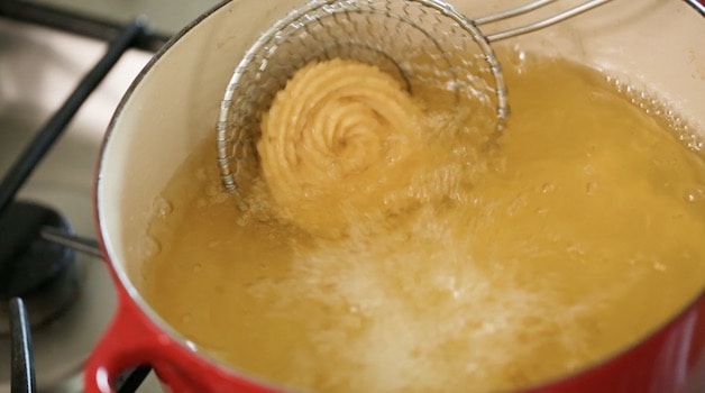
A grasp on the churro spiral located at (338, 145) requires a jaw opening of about 0.070 m.
